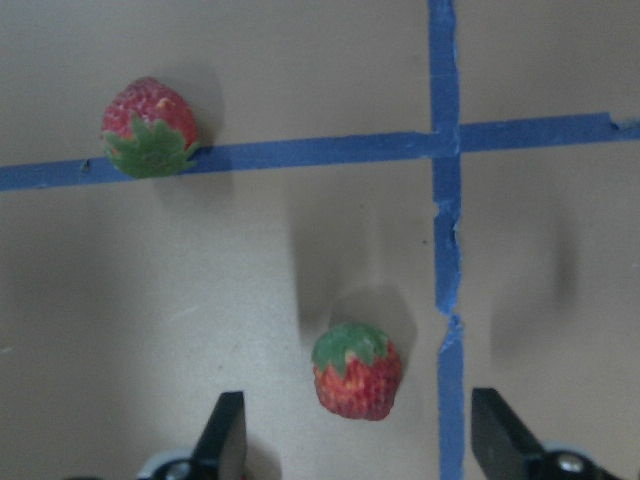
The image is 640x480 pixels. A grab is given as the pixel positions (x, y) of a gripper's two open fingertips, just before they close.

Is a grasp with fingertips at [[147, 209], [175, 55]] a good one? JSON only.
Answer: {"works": true}

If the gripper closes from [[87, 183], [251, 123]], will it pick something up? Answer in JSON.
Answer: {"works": true}

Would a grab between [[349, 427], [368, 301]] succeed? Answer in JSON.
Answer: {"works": true}

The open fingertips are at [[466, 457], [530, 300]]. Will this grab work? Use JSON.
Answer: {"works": false, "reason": "misses"}

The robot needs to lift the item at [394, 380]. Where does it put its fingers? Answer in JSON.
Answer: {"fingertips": [[284, 351], [431, 378]]}

